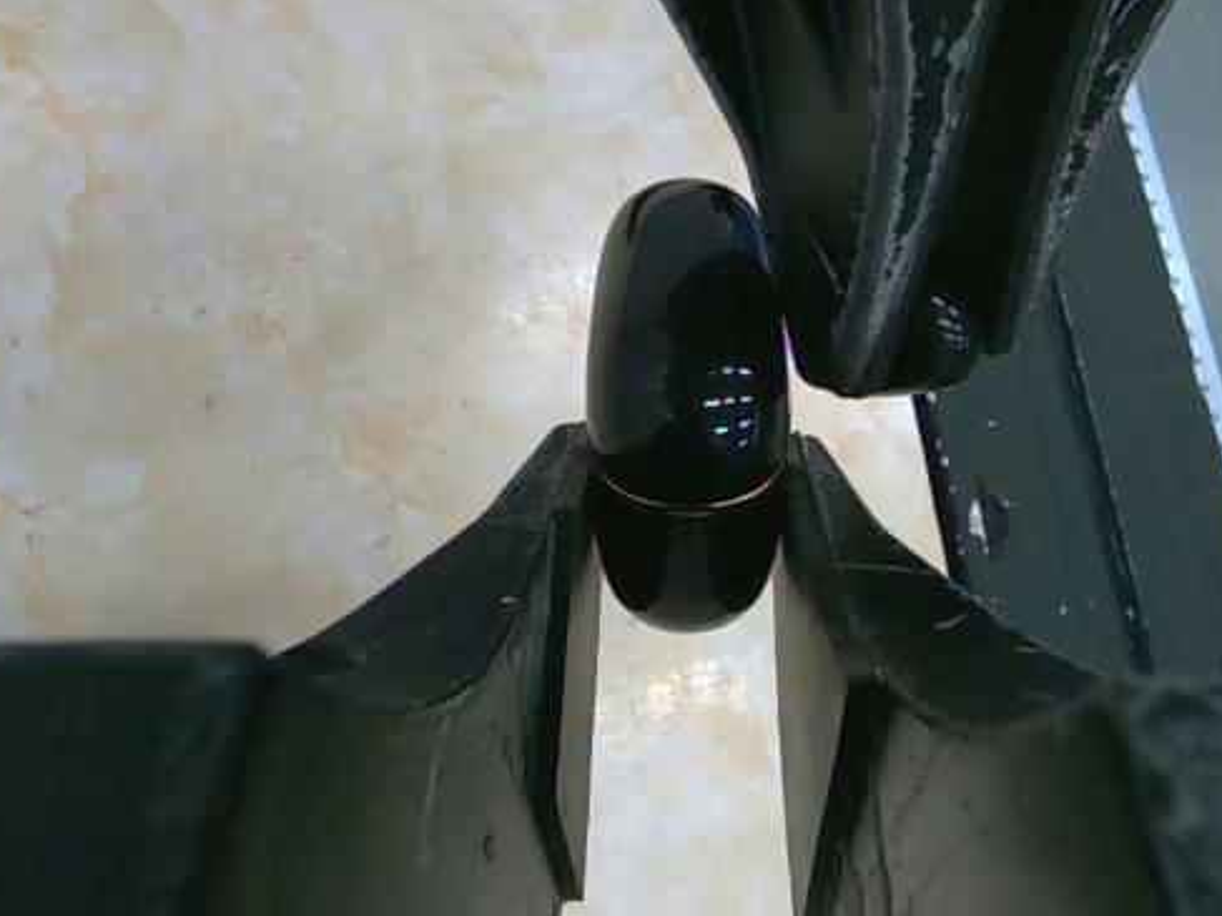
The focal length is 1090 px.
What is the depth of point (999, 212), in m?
0.11
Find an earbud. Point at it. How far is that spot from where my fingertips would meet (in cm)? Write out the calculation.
Where the fingertips would meet: at (684, 455), depth ≈ 14.9 cm
Earbud: at (686, 340), depth ≈ 11.8 cm
Ahead = object depth − fingertip depth = 11.8 − 14.9 = -3.1 cm
Right of the fingertips ≈ 0.0 cm
Down from the fingertips ≈ -1.6 cm
Total distance = √(ahead² + right² + down²) = √((-3.1)² + 0.0² + (-1.6)²) = 3.5 cm
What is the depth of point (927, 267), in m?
0.11
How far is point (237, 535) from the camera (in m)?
0.29
